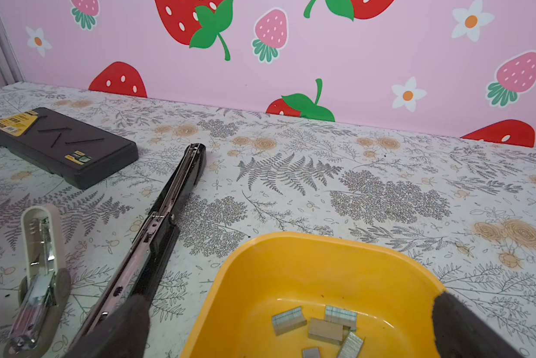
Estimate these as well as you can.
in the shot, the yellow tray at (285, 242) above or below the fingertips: above
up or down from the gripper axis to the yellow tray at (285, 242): down
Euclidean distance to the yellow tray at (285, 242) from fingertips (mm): 146
